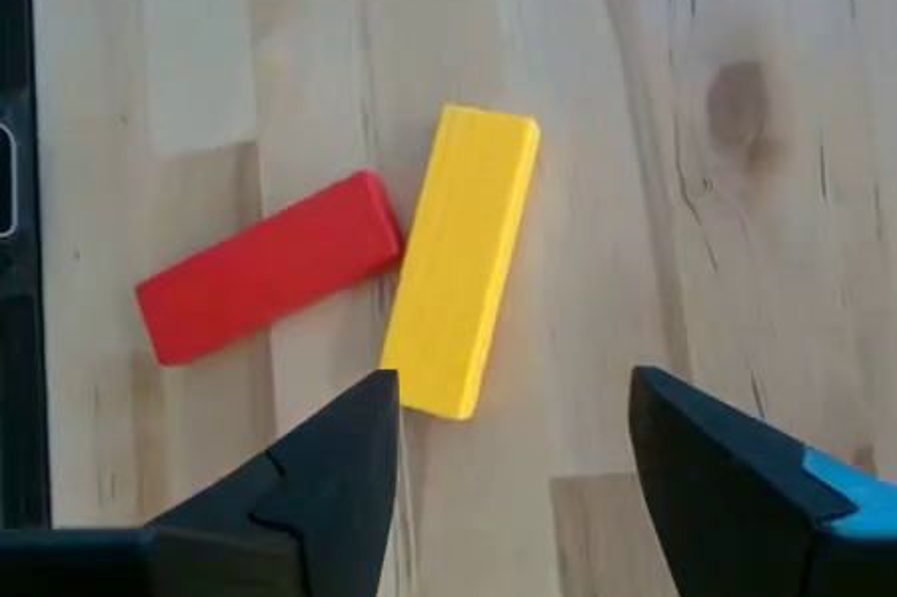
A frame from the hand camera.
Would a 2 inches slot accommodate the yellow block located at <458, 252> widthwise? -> Yes.
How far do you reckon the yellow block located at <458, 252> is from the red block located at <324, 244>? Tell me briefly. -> Estimated: 1.7 inches.
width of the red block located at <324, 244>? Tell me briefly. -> Looks like 1.2 inches.
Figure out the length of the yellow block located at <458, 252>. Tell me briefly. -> Looks like 3.6 inches.
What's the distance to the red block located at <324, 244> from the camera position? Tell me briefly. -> Roughly 8.0 inches from the viewpoint.
